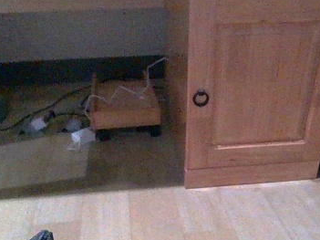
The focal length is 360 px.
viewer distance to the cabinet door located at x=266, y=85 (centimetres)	94
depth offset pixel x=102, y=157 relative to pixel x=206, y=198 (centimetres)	23
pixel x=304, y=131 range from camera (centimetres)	101
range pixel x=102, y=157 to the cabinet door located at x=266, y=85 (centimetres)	59
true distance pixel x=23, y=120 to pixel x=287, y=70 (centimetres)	107
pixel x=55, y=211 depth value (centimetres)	98
